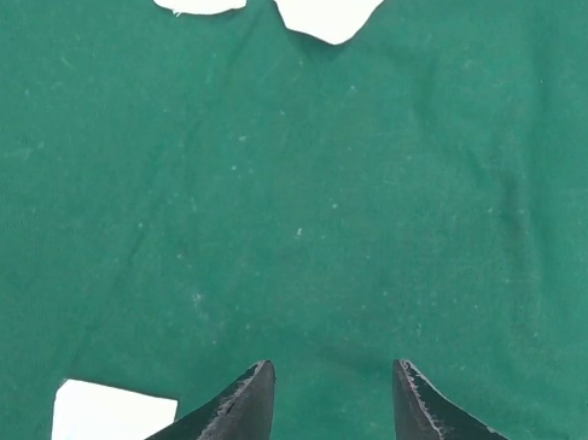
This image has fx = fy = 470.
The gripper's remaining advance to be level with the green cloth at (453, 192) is 142 mm.
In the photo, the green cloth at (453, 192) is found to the right of the gripper.
